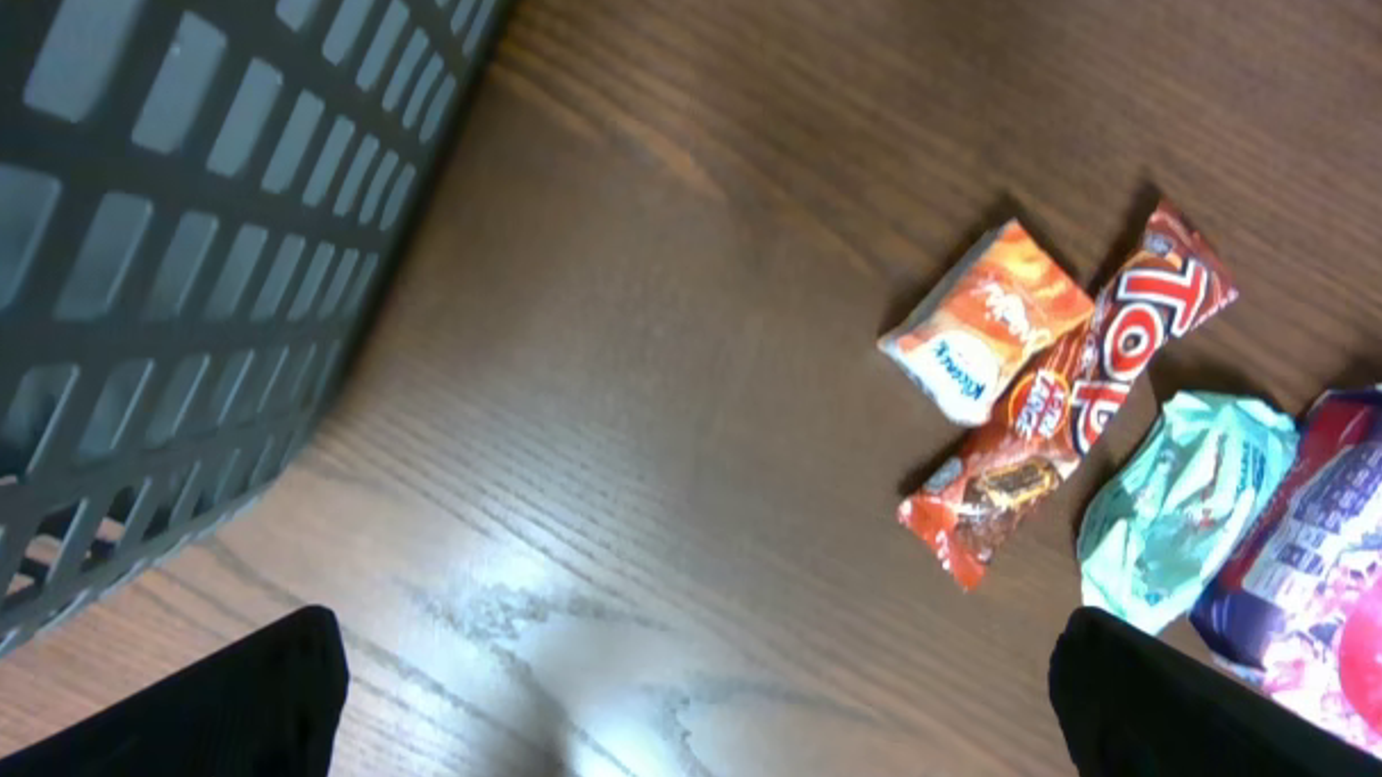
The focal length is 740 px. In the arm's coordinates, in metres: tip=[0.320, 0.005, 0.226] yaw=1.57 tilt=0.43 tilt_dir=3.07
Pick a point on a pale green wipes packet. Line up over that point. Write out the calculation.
Pale green wipes packet: pixel (1173, 511)
Going straight down, the gripper lands at: (673, 447)
Offset right in the picture ≈ 0.208 m
Offset up in the picture ≈ -0.021 m
Picture right, in the arm's axes = (cos(yaw), sin(yaw)) = (cos(1.57), sin(1.57)) = (0.001, 1.000)
Picture up, in the arm's axes = (-sin(yaw), cos(yaw)) = (-1.000, 0.001)
Move = offset right × picture right + offset up × picture up = 0.208 × (0.001, 1.000) + (-0.021) × (-1.000, 0.001) = (0.021, 0.208) m
Target = tip + move = (0.320, 0.005) + (0.021, 0.208) = (0.341, 0.213) m
Distance to move = √(0.021² + 0.208²) = 0.209 m
Already lined up (within 0.02 m)? 0.209 ≥ 0.02, so no
